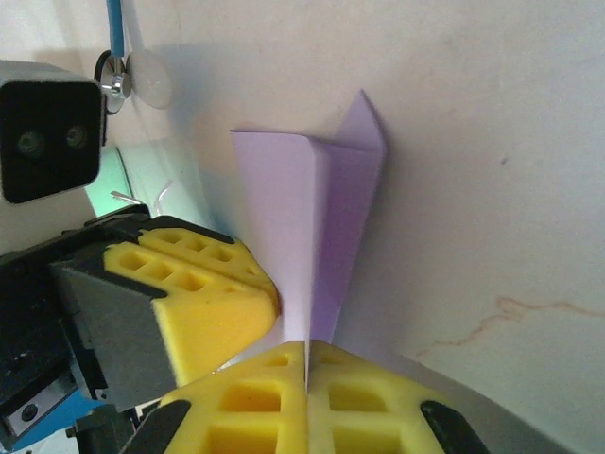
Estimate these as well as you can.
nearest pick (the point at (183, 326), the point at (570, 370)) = The point at (570, 370).
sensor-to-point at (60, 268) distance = 12.7 cm.
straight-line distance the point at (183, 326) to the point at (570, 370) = 10.0 cm.
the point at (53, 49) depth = 61.5 cm.
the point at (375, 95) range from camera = 7.2 cm.
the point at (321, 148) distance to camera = 9.0 cm.
